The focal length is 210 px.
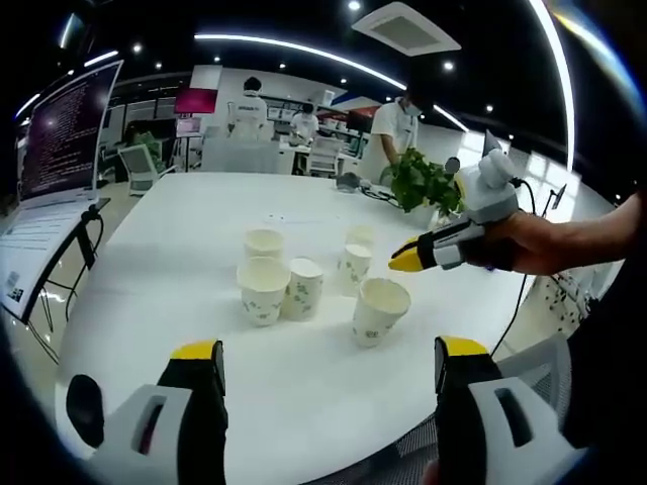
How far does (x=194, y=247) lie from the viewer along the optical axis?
414 millimetres

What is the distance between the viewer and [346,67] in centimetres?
357.0

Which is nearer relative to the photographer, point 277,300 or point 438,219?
point 277,300

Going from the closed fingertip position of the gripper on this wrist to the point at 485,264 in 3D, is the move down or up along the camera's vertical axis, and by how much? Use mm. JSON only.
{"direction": "up", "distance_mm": 23}

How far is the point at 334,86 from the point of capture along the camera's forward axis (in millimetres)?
4390

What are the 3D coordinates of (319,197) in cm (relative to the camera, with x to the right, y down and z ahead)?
(-3.9, -19.6, 91.8)

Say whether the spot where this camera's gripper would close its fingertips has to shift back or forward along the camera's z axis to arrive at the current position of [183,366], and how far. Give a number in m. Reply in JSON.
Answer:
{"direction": "back", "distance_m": 0.057}

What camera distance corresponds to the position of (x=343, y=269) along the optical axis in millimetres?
397

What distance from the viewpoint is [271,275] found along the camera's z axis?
0.281 meters

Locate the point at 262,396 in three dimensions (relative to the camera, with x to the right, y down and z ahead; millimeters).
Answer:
(-79, 183, 197)

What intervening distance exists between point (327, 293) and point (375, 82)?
5629mm

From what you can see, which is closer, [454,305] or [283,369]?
[283,369]

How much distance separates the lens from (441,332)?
34.4 cm

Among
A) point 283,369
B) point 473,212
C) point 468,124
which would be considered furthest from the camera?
point 468,124

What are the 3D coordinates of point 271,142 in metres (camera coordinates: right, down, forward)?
(-0.324, -0.562, 1.084)

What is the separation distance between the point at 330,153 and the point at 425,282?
112.29 inches

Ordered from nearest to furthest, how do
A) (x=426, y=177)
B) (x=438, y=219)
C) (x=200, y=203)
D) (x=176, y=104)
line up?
(x=200, y=203), (x=426, y=177), (x=438, y=219), (x=176, y=104)

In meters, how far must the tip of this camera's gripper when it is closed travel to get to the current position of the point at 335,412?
0.170

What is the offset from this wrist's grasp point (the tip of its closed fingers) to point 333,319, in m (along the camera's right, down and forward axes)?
(0.010, 0.076, 0.212)

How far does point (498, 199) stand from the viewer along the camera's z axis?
0.175 meters

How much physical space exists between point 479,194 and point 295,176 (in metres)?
1.115

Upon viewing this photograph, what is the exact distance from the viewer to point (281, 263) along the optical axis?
0.305 metres

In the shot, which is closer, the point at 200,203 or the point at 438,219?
the point at 200,203

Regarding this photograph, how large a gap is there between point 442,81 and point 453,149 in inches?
88.53

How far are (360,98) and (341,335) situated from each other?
6051 millimetres

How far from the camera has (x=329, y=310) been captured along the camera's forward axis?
0.353 meters

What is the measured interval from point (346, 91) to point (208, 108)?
3.948 metres
